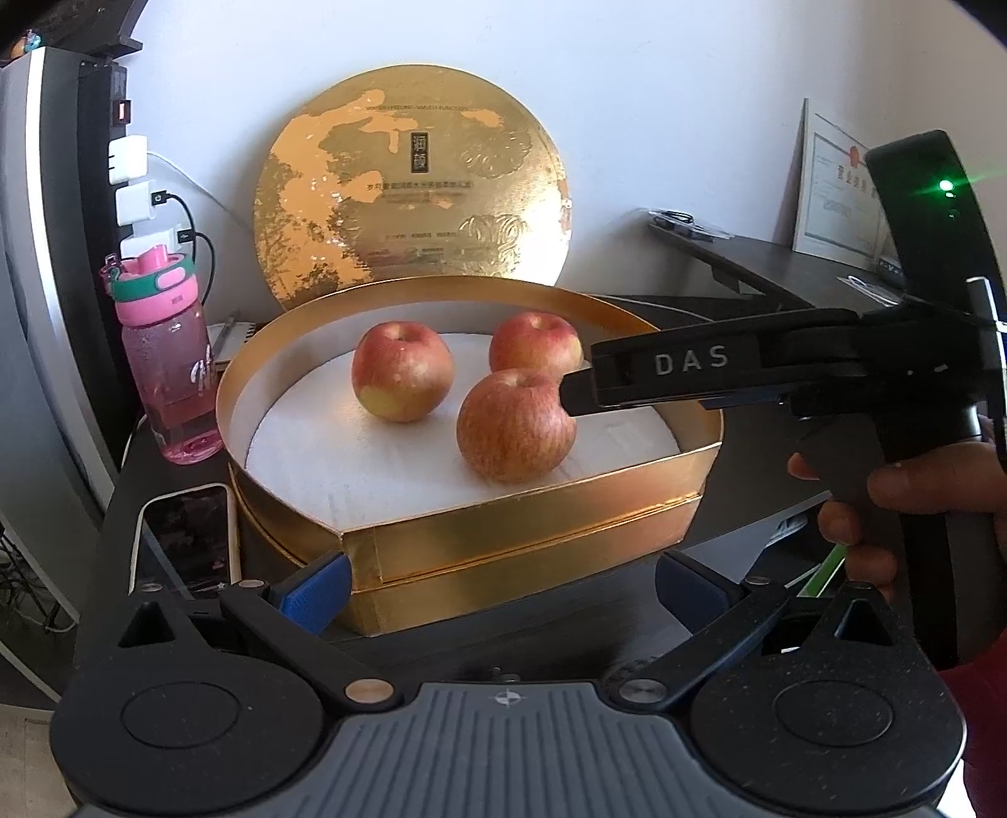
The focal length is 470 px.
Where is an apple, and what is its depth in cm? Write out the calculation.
Position in the image: (403, 367)
Edge pixels: (351, 371), (454, 371)
Apparent size = 454 - 351 = 103 px
Actual size ≈ 7.8 cm
Depth = focal length × actual size / apparent size = 470 × 7.8 / 103 = 35.6 cm
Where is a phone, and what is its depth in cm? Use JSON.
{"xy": [187, 532], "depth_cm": 25.8}
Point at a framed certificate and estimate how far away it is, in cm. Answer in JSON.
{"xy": [841, 217], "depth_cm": 71.6}
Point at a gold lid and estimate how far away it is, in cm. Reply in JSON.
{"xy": [403, 172], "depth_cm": 42.8}
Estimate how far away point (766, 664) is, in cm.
6.0
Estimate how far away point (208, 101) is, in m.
0.344
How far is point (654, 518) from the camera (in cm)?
27.6
